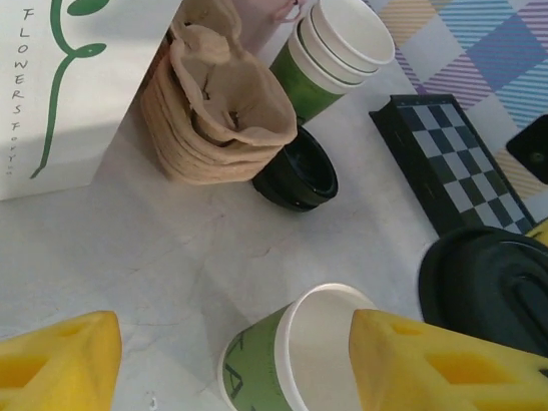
How do I reposition the tool tip sideways and up or down so it's aimed at the cup at 284,369 in m? Roughly is fine. Right: 0.03 m, down: 0.10 m
How far are the pincers' tips from the white paper bag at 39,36 in m? Roughly is fine. 0.14 m
How far off is the cup at 284,369 from whoever took this picture in m? Roughly is fine. 0.20 m
how far ahead of the gripper tips is the black lid along its axis
Report lengths in m. Roughly is fine. 0.07 m
Could you work out how far sideways the hand has to go to line up with the black lid in m? Roughly is fine. Right: 0.11 m
